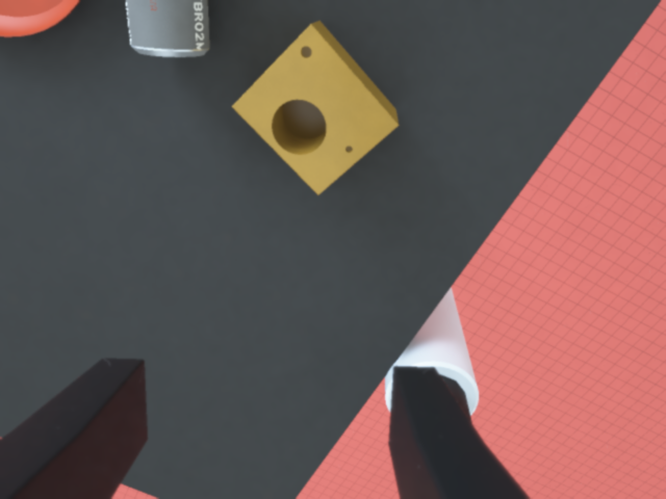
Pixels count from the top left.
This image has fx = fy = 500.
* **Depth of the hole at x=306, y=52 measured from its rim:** 0.2 in
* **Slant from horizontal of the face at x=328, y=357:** 0 deg
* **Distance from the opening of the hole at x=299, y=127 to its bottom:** 1.8 in
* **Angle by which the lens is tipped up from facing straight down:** 27 deg
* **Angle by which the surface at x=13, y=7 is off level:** 0 deg
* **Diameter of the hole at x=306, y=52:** 0.3 in
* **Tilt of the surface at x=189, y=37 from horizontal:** 49 deg
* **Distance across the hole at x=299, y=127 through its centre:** 1.5 in
